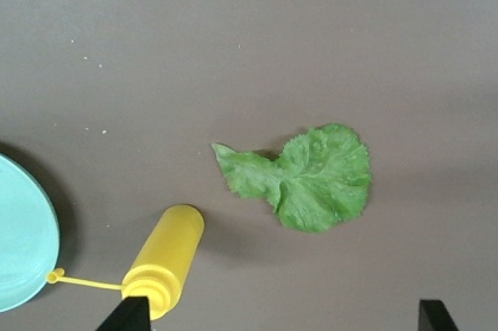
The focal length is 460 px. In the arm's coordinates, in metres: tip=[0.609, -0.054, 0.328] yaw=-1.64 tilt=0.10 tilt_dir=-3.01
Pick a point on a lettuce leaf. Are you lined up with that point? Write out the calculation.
Lettuce leaf: pixel (310, 179)
Where the gripper would land: (298, 134)
Offset right in the image ≈ 0.012 m
Offset up in the image ≈ -0.049 m
Image right, in the arm's axes = (cos(yaw), sin(yaw)) = (cos(-1.64), sin(-1.64)) = (-0.069, -0.998)
Image up, in the arm's axes = (-sin(yaw), cos(yaw)) = (0.998, -0.069)
Move = offset right * image right + offset up * image up = 0.012 * (-0.069, -0.998) + (-0.049) * (0.998, -0.069) = (-0.050, -0.009) m
New position = tip + move = (0.609, -0.054) + (-0.050, -0.009) = (0.559, -0.063) m
Distance to move = sqrt((-0.050)^2 + (-0.009)^2) = 0.051 m
Lined up (within 0.02 m)? 0.051 >= 0.02, so no
